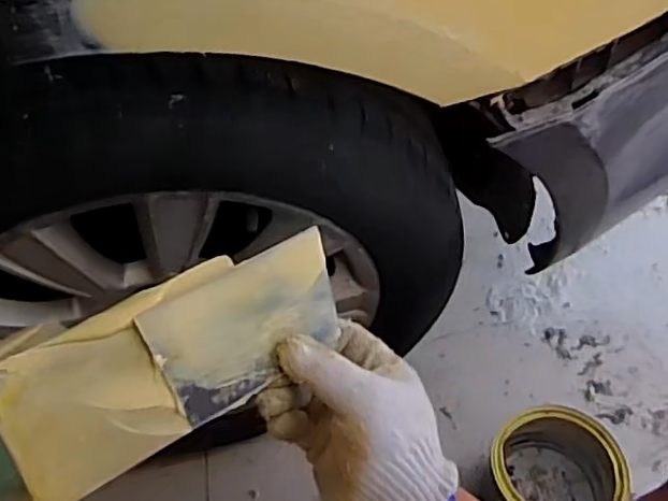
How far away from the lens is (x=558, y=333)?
1073 mm

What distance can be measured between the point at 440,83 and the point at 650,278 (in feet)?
2.618

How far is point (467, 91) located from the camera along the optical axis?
48.4cm

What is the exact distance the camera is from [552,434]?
96.0 centimetres

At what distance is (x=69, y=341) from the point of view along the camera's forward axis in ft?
1.289

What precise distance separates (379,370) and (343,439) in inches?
2.07

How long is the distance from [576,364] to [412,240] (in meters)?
0.476

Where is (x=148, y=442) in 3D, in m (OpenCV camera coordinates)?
(-0.106, 0.109, 0.393)

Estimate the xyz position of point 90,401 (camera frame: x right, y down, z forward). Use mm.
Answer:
(-136, 84, 385)

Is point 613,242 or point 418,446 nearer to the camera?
point 418,446

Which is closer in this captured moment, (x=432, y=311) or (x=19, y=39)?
(x=19, y=39)

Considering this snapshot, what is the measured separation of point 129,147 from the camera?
1.663 ft

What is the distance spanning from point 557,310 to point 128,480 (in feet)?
2.283

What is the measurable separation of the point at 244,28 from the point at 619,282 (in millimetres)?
895

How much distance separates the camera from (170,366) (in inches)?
15.99

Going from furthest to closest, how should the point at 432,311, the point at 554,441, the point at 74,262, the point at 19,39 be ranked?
the point at 554,441 → the point at 432,311 → the point at 74,262 → the point at 19,39

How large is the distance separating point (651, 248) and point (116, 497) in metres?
0.920

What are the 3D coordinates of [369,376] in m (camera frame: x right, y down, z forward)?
(0.022, 0.077, 0.420)

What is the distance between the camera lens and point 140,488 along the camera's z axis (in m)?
0.965

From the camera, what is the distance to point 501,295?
1120 millimetres

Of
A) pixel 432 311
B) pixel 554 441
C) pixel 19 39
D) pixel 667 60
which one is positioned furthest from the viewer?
pixel 554 441

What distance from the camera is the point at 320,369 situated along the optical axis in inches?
16.65

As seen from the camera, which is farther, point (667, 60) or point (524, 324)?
point (524, 324)
